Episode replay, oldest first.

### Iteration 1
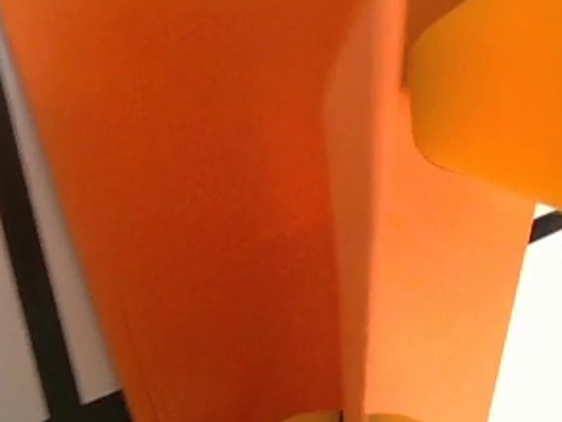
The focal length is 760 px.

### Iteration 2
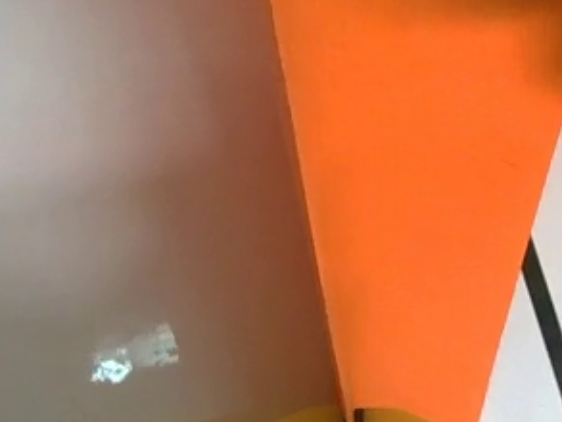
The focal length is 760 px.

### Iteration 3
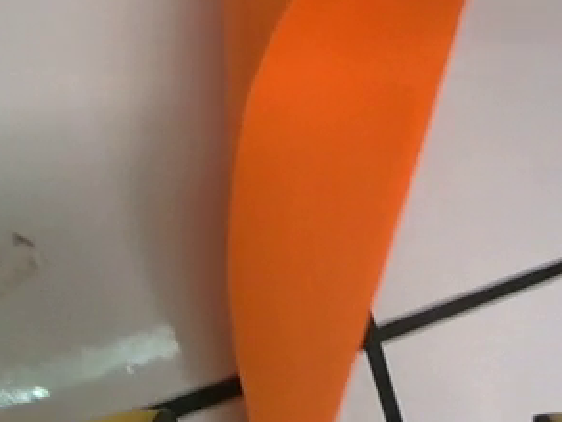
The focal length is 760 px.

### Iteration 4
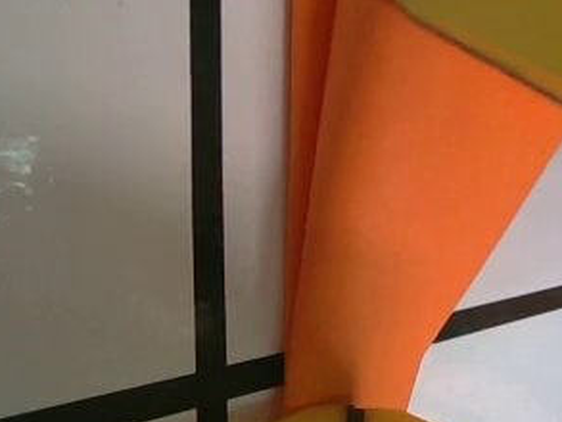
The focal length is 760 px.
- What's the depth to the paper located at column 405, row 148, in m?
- 0.089 m or so.
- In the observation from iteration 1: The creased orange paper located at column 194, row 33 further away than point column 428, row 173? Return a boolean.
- False
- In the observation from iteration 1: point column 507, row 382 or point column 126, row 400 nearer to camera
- The nearer one is point column 126, row 400.
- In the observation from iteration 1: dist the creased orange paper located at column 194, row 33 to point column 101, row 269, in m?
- roughly 0.032 m
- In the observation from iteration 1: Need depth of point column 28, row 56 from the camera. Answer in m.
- Approximately 0.085 m.
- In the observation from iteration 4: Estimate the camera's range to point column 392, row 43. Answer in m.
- It's 0.085 m away.
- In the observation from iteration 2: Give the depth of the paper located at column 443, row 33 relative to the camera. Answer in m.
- About 0.116 m from the camera.
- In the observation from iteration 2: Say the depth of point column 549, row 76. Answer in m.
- Depth: 0.123 m.
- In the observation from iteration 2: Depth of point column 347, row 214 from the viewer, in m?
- About 0.105 m from the camera.
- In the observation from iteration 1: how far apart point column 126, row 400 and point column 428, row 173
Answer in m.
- Best guess: 0.058 m.
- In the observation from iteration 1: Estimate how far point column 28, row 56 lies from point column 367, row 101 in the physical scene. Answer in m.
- Close to 0.049 m.
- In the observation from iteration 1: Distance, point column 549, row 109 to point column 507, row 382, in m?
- Looks like 0.070 m.
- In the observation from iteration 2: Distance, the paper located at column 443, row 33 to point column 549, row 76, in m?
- Estimated: 0.021 m.
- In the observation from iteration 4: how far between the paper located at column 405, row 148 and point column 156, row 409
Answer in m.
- Approximately 0.040 m.
